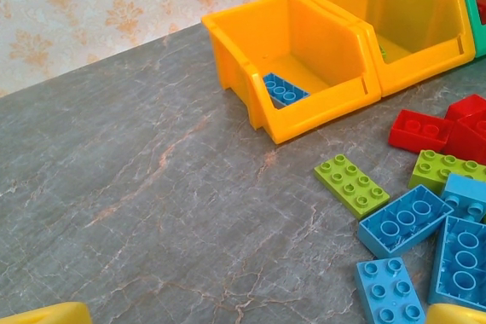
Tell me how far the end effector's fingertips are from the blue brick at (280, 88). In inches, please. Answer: Approx. 12.3 in
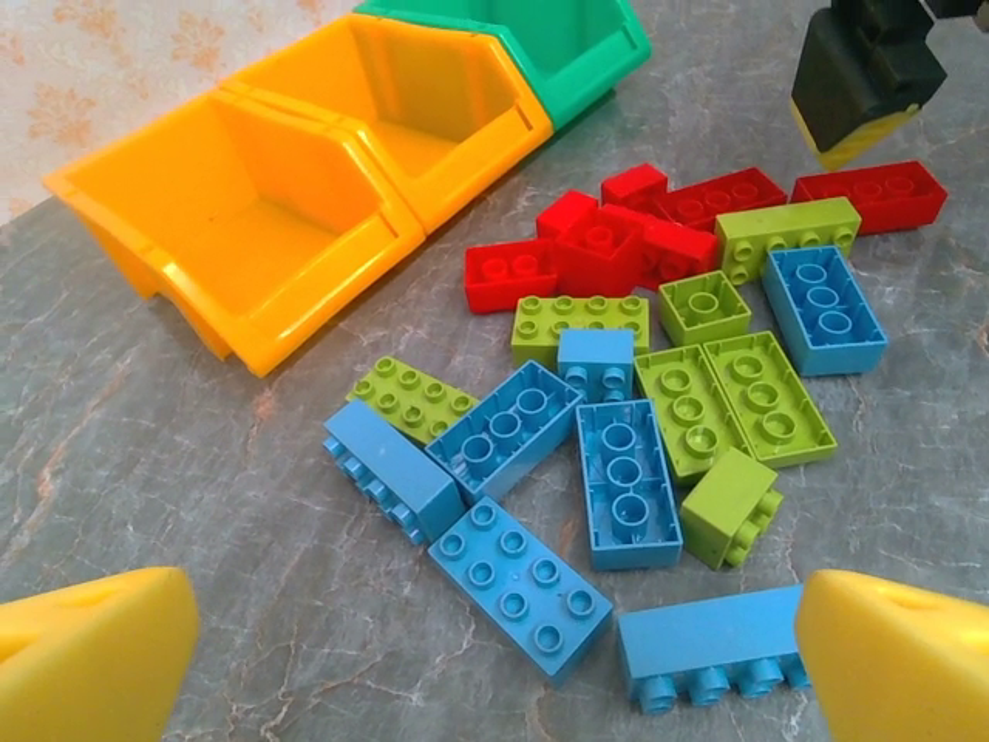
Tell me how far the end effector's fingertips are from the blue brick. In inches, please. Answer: Approx. 5.0 in
